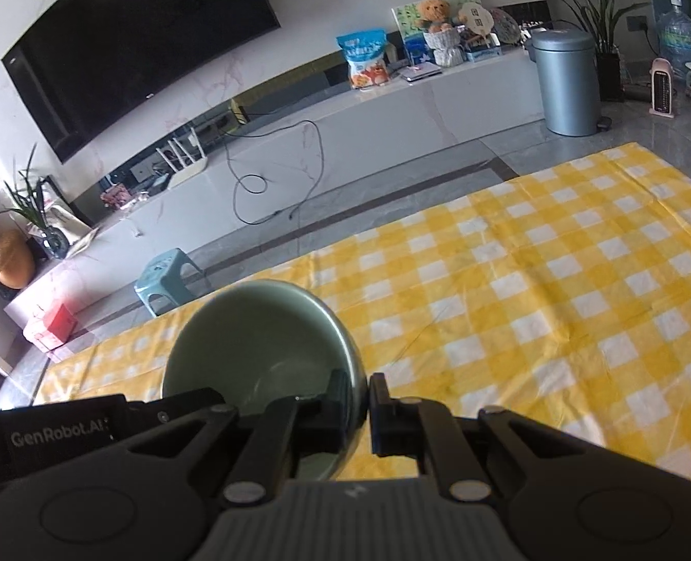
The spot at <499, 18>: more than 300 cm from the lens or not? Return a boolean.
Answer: False
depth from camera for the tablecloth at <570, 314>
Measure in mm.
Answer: 312
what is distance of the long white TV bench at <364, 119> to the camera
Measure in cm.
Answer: 139.8
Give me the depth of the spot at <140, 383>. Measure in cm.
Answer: 48.0
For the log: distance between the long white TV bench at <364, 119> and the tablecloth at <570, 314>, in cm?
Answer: 127.6
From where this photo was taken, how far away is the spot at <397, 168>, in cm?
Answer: 151.6
